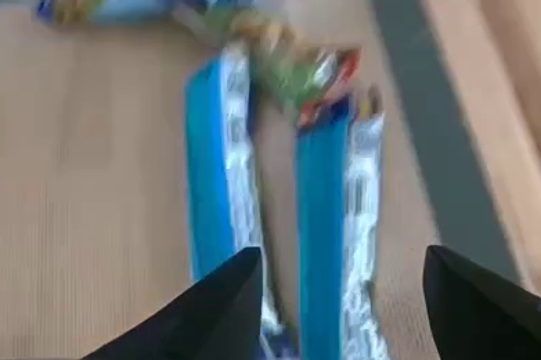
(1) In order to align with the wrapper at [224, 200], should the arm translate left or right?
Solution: Hmm, left.
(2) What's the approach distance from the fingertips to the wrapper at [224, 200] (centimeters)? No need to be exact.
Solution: Approximately 6 centimeters.
